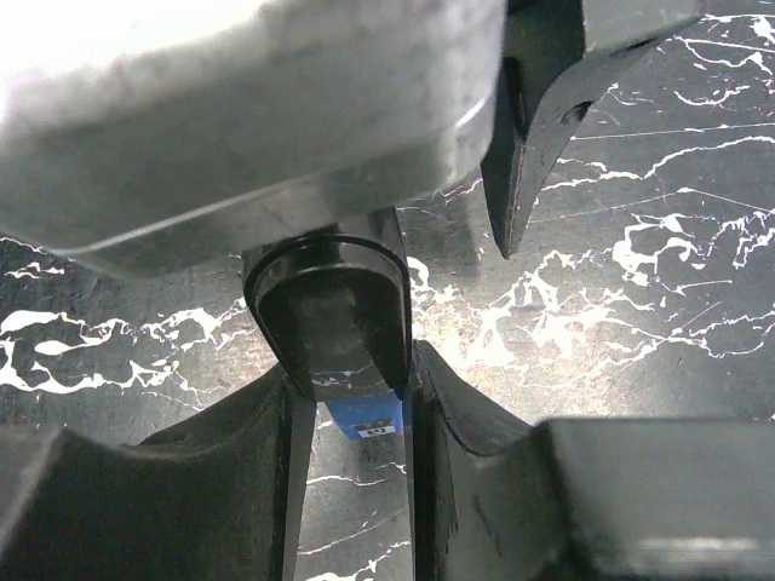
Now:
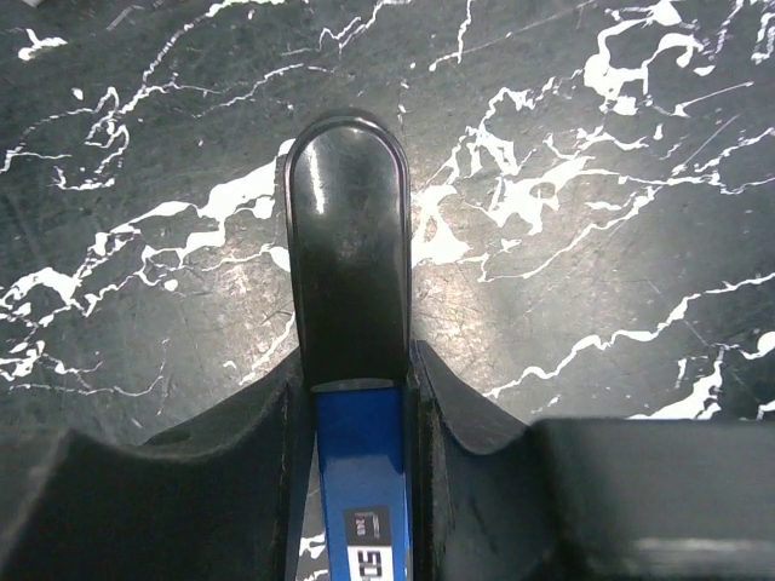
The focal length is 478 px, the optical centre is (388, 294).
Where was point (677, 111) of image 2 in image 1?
[677, 290]
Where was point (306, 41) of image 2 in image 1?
[425, 194]
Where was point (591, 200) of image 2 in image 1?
[609, 340]
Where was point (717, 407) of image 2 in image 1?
hidden
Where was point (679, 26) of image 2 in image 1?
[682, 233]
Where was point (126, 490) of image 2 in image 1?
on the gripper
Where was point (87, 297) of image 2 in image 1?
[222, 335]
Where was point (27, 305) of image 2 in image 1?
[176, 332]
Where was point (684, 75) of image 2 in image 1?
[684, 266]
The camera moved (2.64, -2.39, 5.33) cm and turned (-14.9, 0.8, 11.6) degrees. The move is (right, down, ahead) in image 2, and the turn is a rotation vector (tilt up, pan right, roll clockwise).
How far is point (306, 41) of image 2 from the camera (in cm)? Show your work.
Match in image 1: (425, 194)
Lens distortion: small
Corrected for the turn = (425, 194) rotated by (14.9, -0.8, -11.6) degrees = (385, 49)
Shift in x = 385 − 306 = 79 px
Pixels from centre = 385 − 388 = -3 px
Depth = (focal length × move right − pixels from centre × move ahead) / shift = (478 × 2.64 − (-3) × 5.33) / 79 = (1261.92 − (-15.99)) / 79 = 1277.91 / 79 = 16.2 cm
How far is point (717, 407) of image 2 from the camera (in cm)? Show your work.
Match in image 1: hidden, so can't triangulate
Estimated depth ≈ 18.1 cm
